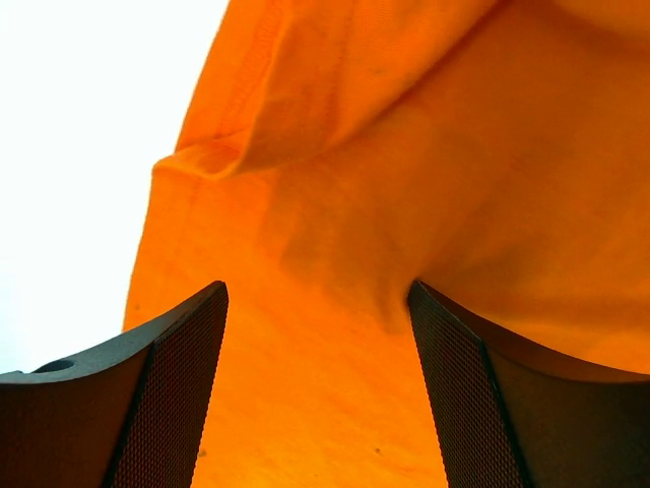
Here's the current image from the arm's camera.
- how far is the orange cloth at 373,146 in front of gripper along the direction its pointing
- 2.8 cm
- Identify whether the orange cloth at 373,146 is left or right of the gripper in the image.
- right
